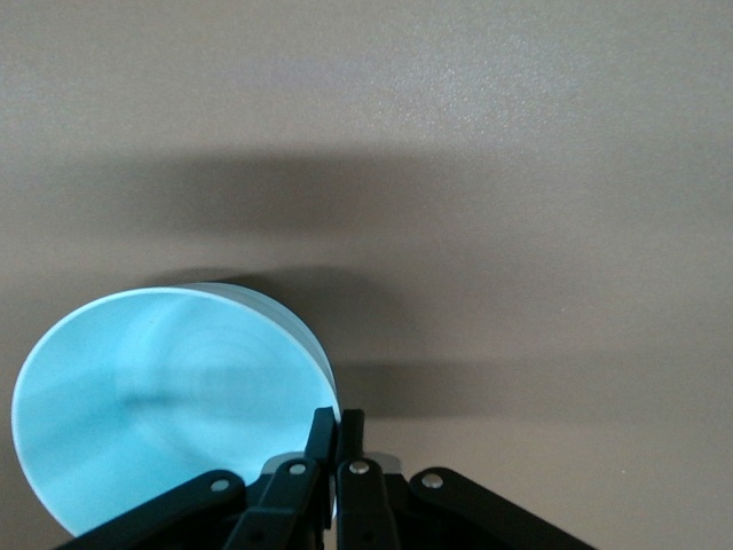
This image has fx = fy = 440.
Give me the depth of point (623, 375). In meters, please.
roughly 0.190m
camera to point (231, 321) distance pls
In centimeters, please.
roughly 18.6cm
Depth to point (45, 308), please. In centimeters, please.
roughly 19.2cm
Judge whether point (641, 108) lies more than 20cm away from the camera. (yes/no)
no
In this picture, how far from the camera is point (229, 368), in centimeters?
roughly 19.2cm
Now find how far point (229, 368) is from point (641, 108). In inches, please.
roughly 7.6in
